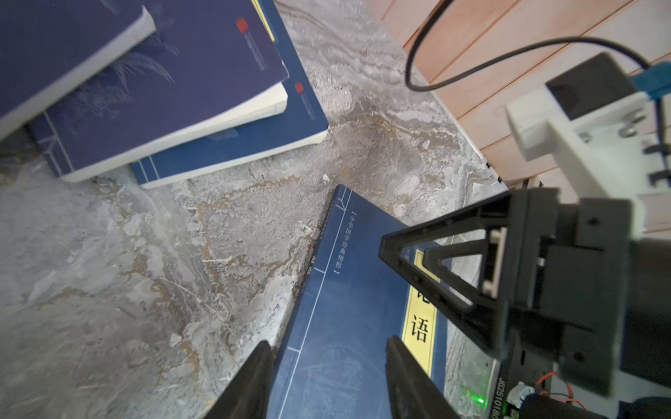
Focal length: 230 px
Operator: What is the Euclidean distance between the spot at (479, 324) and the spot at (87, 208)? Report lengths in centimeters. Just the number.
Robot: 20
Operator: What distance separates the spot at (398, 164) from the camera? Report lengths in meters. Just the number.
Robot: 0.24
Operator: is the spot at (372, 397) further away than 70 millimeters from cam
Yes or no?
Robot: yes
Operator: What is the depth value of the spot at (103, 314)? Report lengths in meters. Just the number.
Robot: 0.12
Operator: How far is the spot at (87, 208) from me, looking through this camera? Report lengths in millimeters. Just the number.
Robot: 124
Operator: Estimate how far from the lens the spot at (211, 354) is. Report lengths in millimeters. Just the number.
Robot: 134
